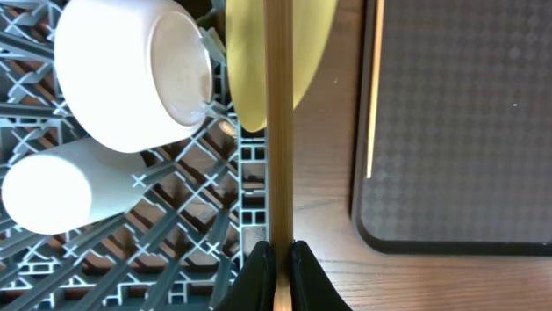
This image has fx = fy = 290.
Query: between the point at [59, 77] and the point at [1, 167] which is further from camera
Result: point at [1, 167]
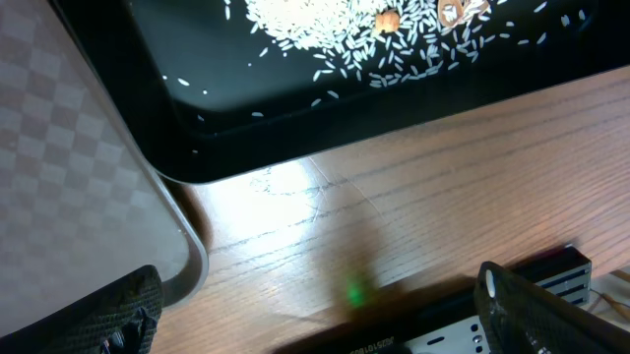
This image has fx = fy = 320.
Query: between the point at [252, 101] and the point at [34, 304] which is further from camera
Result: point at [34, 304]
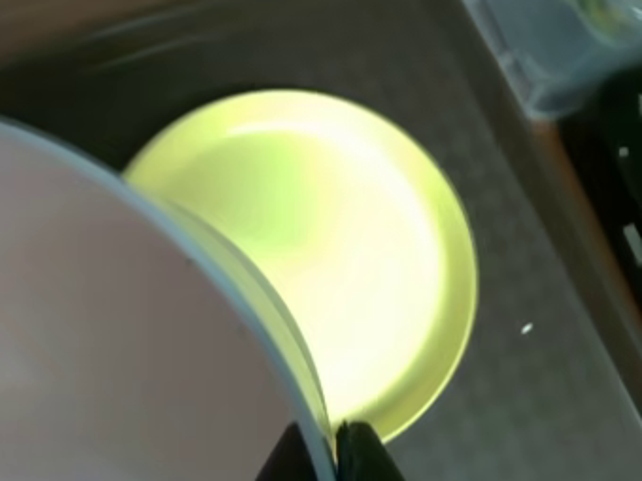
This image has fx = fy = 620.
Query: between the point at [178, 391] and the point at [465, 193] which is further from camera
Result: point at [465, 193]
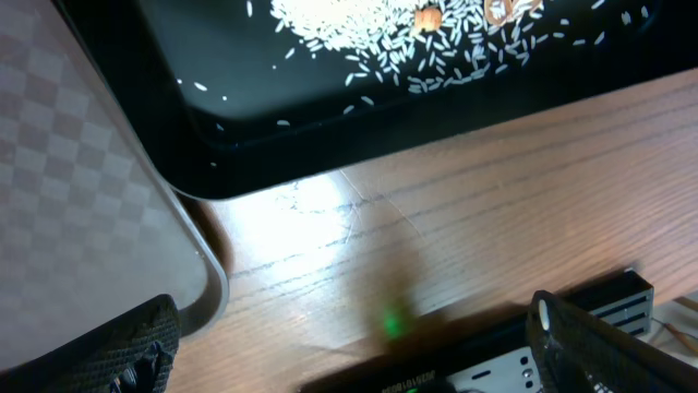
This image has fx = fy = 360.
Query: between the point at [620, 51] and the point at [329, 161] which is further from camera
Result: point at [620, 51]
